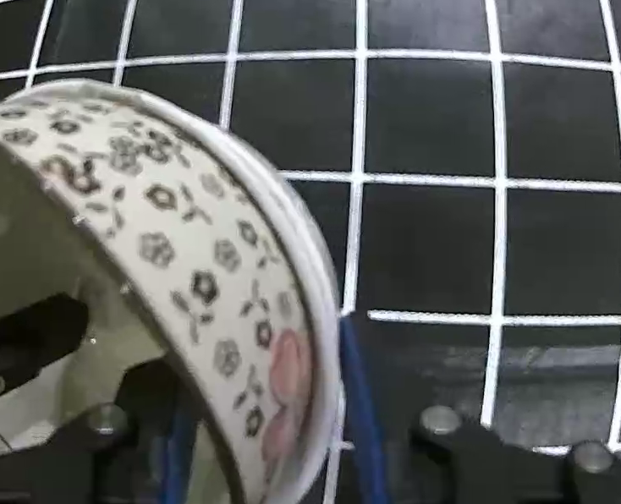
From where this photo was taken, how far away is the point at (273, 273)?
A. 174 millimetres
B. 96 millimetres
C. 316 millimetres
B
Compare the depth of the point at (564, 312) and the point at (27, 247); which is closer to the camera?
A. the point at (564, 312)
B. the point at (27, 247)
B
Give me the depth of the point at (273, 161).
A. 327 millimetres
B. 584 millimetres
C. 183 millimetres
C
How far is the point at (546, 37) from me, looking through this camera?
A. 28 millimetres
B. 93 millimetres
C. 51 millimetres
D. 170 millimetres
D
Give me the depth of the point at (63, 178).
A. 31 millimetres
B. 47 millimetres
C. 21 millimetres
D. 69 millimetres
D
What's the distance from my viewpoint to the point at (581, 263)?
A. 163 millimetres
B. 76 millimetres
A
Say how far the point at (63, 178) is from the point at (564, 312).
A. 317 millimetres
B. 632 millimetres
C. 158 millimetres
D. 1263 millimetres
C
